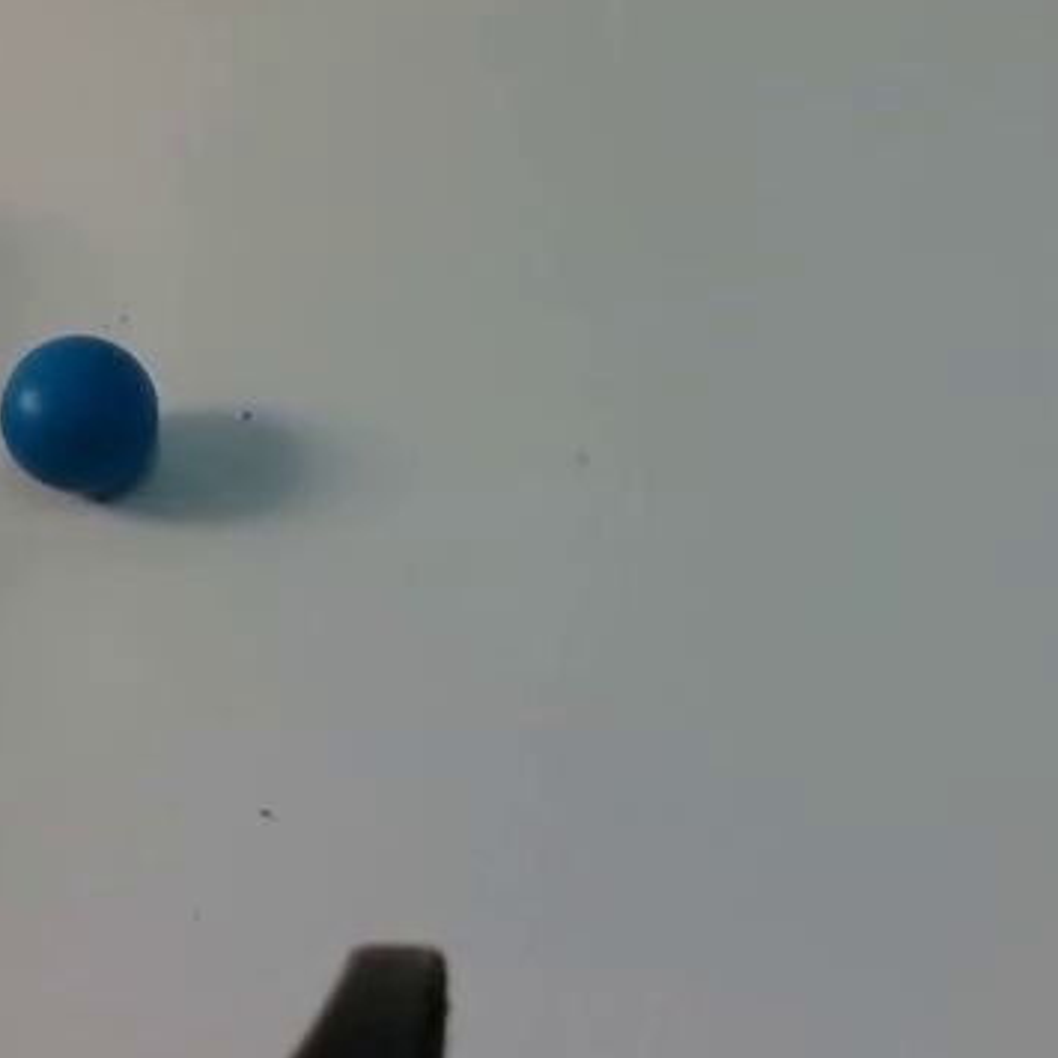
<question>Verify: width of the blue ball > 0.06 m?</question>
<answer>Nope.</answer>
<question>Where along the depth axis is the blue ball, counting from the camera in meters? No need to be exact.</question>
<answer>Approx. 0.48 m.</answer>
